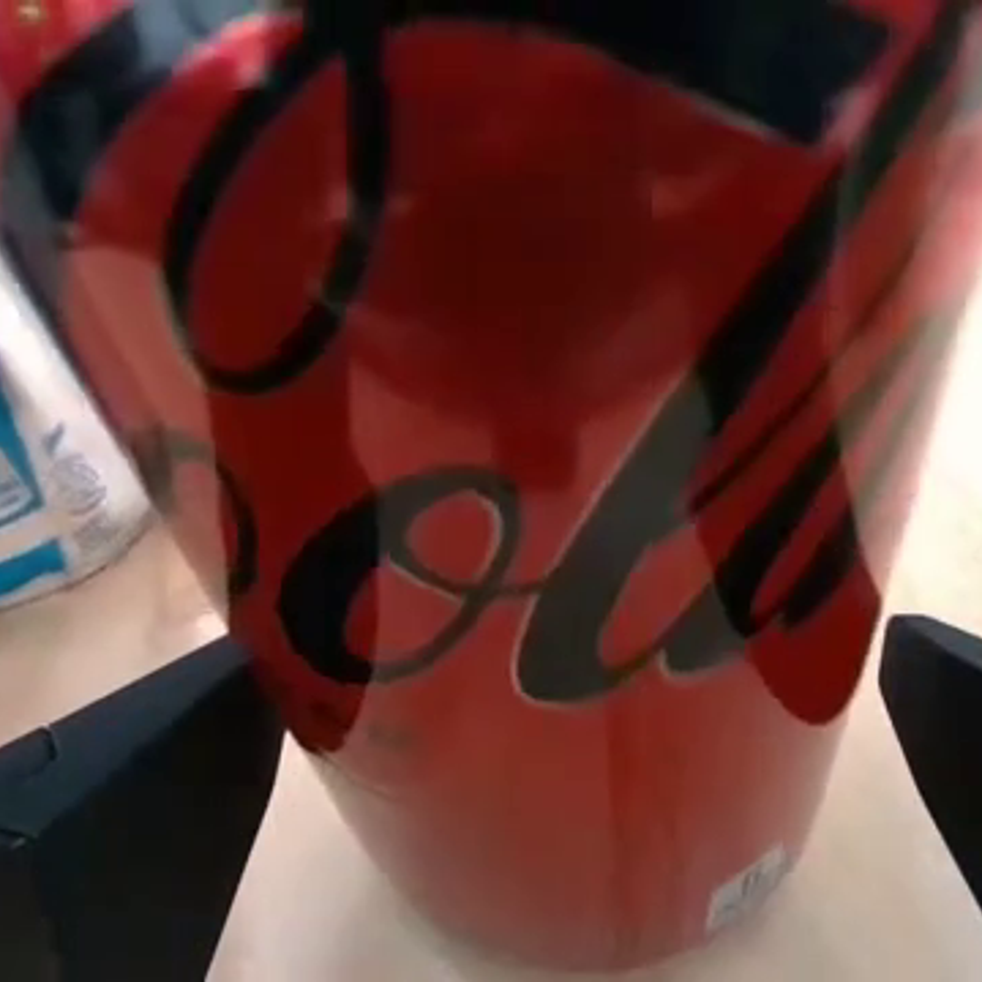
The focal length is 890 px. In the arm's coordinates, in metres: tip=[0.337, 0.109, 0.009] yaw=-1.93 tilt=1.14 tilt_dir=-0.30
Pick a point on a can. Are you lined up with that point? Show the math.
Can: pixel (549, 467)
Where the gripper would land if it went straight down: (611, 744)
Offset right in the image ~ -0.002 m
Offset up in the image ~ -0.024 m (as if seen from straight overhead; perspective puts the point's pixel above the landing spot)
Image right, in the arm's axes = (cos(yaw), sin(yaw)) = (cos(-1.93), sin(-1.93)) = (-0.352, -0.936)
Image up, in the arm's axes = (-sin(yaw), cos(yaw)) = (0.936, -0.352)
Move = offset right * image right + offset up * image up = -0.002 * (-0.352, -0.936) + (-0.024) * (0.936, -0.352) = (-0.022, 0.010) m
Goal = tip + move = (0.337, 0.109) + (-0.022, 0.010) = (0.315, 0.119) m
Length of the move = sqrt((-0.022)**2 + 0.010**2) = 0.024 m
Lined up (within 0.02 m)? 0.024 >= 0.02, so no
